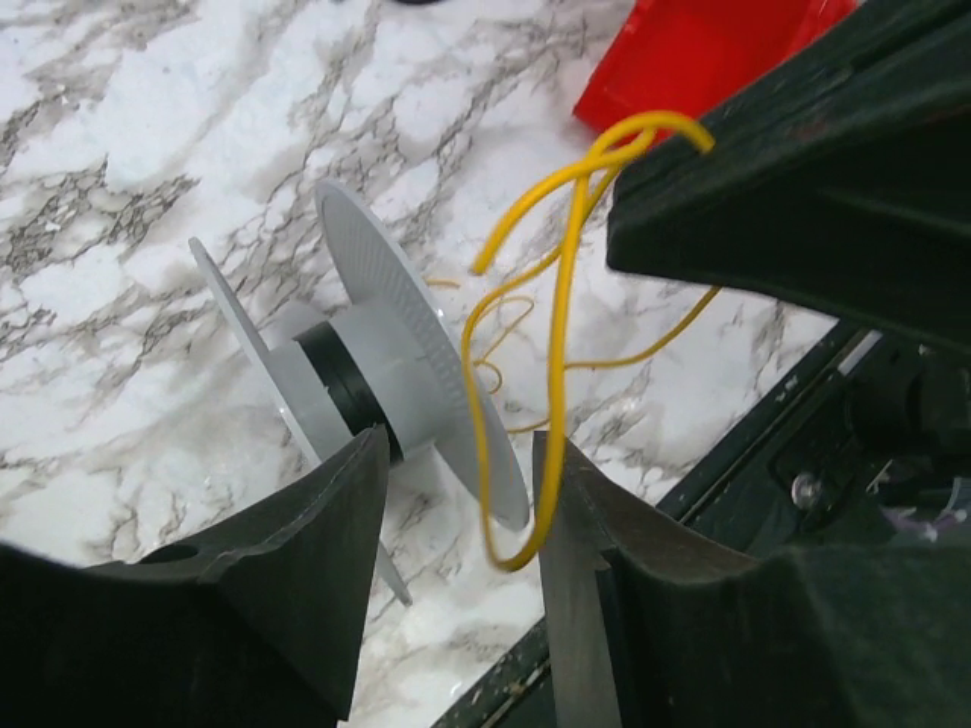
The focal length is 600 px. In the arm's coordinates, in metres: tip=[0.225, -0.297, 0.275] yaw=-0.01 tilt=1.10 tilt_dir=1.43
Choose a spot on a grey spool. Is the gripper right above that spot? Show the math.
Grey spool: at (383, 364)
Spot straight below the gripper: (386, 477)
Gap right in the image ≈ -0.013 m
Gap up in the image ≈ 0.045 m
Image right, in the arm's axes = (cos(yaw), sin(yaw)) = (cos(-0.01), sin(-0.01)) = (1.000, -0.010)
Image up, in the arm's axes = (-sin(yaw), cos(yaw)) = (0.010, 1.000)
Move = gap right * image right + gap up * image up = -0.013 * (1.000, -0.010) + 0.045 * (0.010, 1.000) = (-0.013, 0.045) m
Target = tip + move = (0.225, -0.297) + (-0.013, 0.045) = (0.212, -0.252) m
Distance to move = sqrt((-0.013)^2 + 0.045^2) = 0.047 m
Lined up (within 0.02 m)? 0.047 >= 0.02, so no
